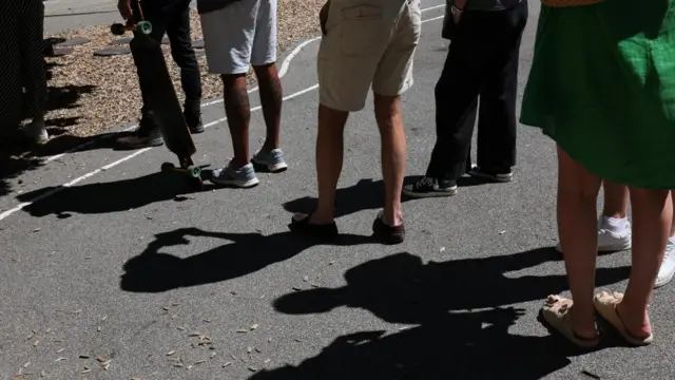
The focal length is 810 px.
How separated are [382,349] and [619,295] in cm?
103

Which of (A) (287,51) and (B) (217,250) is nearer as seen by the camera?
(B) (217,250)

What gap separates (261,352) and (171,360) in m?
0.36

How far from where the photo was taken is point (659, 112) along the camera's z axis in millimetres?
2756

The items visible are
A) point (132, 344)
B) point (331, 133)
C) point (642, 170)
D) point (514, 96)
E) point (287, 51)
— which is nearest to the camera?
point (642, 170)

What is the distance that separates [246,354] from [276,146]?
2.25 metres

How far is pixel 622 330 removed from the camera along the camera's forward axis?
10.6 ft

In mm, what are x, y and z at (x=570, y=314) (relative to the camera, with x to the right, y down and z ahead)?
(923, 492, 3225)

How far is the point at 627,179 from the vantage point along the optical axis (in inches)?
113

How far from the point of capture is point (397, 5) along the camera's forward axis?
3797 millimetres

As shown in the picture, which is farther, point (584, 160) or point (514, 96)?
point (514, 96)

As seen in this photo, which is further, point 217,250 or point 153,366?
point 217,250

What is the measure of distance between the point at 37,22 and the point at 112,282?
2889 millimetres

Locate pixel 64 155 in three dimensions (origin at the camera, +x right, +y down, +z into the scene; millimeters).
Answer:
(-2005, -252, 5977)

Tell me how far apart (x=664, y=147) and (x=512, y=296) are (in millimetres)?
1101

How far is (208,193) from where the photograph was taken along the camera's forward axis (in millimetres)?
5047

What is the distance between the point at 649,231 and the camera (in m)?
2.96

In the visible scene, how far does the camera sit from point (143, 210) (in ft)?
16.0

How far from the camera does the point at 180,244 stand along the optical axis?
438 cm

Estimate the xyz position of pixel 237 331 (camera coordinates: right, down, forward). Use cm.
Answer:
(-43, 61, 350)

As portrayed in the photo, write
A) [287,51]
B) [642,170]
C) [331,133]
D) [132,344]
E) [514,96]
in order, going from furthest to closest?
[287,51]
[514,96]
[331,133]
[132,344]
[642,170]

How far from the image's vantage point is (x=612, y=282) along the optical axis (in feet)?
12.1

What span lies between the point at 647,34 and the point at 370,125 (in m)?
3.58
